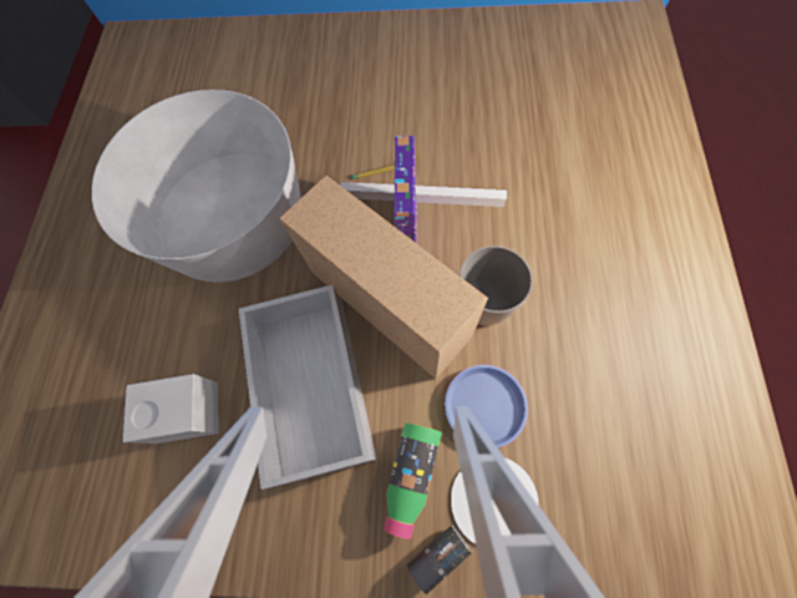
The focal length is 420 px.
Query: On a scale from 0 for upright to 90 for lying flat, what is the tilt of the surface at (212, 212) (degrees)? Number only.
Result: 90
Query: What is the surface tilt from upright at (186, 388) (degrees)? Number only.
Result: 89
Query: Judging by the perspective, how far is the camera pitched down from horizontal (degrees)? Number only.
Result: 70
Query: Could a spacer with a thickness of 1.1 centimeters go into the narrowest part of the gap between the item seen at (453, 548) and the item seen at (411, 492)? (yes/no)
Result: Yes
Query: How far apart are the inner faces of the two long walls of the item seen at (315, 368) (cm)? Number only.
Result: 10.3
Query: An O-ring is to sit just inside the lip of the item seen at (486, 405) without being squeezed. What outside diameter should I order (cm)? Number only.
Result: 9.0
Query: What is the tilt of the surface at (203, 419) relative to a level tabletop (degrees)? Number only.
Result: 90
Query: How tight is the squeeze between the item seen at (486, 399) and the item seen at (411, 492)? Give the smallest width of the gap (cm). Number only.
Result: 1.5
